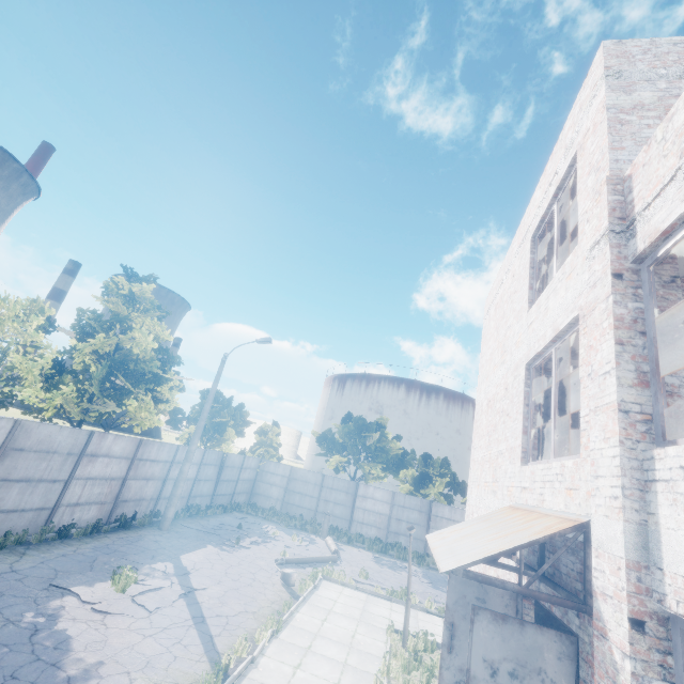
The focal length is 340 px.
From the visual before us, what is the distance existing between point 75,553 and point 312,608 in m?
8.15

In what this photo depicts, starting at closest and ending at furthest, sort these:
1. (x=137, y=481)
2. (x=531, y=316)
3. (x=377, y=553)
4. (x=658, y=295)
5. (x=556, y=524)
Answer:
(x=658, y=295), (x=556, y=524), (x=531, y=316), (x=137, y=481), (x=377, y=553)

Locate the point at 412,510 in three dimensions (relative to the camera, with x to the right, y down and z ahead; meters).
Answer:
(5.41, 13.00, 26.41)

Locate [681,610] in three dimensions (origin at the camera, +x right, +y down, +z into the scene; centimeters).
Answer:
(265, 210, 267)

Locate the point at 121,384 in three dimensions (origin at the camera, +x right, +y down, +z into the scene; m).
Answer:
(-9.82, 1.88, 15.22)

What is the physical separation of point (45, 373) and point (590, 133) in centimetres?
2076

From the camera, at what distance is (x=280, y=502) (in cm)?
2819

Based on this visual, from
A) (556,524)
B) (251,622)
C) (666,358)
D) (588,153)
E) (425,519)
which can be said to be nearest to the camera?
(666,358)

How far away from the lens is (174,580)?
11047 mm

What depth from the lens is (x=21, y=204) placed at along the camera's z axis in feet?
231

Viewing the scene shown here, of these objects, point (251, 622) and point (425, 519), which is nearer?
point (251, 622)

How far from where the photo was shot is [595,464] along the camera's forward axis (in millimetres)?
3814

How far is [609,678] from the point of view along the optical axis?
3.06 m

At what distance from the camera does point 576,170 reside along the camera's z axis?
6.79 meters

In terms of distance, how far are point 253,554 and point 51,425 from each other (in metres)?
9.97

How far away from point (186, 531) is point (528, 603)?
632 inches

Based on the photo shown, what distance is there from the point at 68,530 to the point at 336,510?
735 inches

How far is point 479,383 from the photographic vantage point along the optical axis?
1317cm

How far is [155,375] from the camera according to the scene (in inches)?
617

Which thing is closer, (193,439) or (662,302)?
(662,302)

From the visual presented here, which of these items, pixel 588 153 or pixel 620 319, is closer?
pixel 620 319

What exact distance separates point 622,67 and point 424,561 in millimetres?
25637

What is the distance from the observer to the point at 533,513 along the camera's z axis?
5.36 metres
